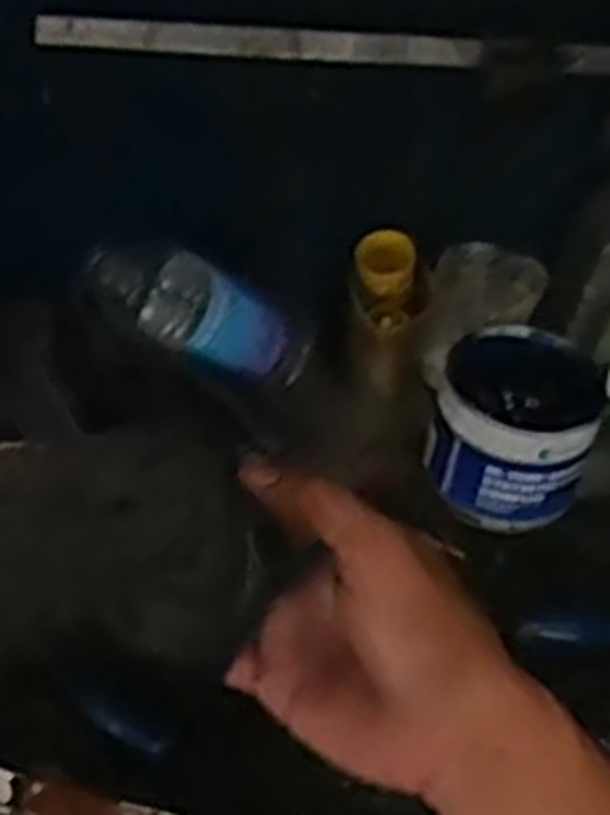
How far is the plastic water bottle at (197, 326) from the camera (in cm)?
81.6
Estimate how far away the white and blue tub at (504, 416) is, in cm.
81.6
